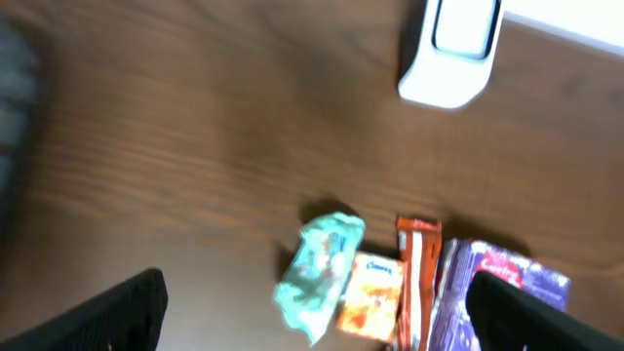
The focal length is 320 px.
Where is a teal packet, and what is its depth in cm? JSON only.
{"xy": [310, 287], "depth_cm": 27.6}
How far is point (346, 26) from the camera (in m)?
0.38
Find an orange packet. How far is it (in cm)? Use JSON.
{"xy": [367, 321], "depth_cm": 28.6}
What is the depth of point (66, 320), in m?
0.07
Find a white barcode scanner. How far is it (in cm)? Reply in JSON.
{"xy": [447, 69], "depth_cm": 32.4}
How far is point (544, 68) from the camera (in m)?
0.44
